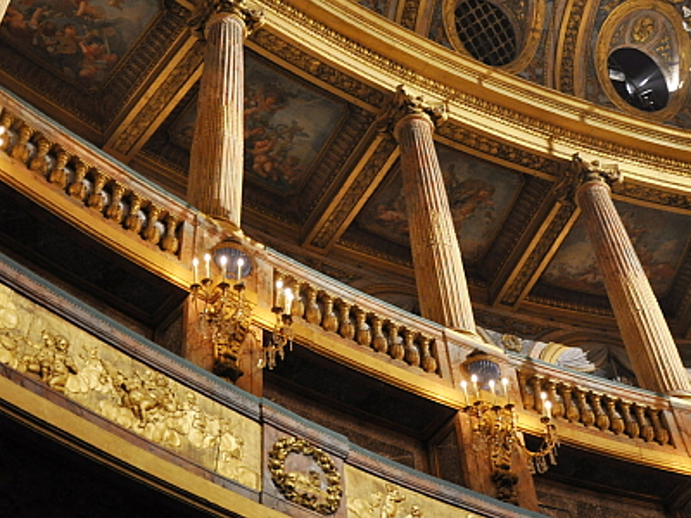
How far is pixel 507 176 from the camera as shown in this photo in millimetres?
15221

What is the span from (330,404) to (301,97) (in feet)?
17.8

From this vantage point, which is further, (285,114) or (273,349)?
(285,114)

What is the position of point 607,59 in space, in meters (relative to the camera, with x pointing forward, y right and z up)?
(16.04, 4.20, 3.22)

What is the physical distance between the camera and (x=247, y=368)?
26.3ft

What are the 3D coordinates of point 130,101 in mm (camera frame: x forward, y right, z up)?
(13144, -2907, 2133)

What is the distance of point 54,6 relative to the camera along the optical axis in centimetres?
1225

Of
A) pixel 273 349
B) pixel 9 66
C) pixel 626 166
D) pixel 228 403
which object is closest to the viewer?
pixel 228 403

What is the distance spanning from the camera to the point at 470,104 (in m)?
14.2

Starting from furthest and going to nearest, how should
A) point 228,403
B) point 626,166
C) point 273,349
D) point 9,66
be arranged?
1. point 626,166
2. point 9,66
3. point 273,349
4. point 228,403

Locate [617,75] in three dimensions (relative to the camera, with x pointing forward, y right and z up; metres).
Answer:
(16.41, 4.46, 3.03)

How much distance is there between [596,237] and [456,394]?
4773 millimetres

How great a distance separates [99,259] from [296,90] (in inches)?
234

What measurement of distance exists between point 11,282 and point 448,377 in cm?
484

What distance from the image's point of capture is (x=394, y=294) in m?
15.4

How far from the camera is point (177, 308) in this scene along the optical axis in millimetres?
8564

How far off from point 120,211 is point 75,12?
5.15m

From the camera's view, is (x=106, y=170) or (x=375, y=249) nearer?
(x=106, y=170)

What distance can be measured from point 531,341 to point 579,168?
10.9 feet

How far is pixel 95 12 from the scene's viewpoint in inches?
488

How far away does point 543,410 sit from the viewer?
9.82m

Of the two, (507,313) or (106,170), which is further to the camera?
(507,313)

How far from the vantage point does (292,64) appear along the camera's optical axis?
1293 centimetres
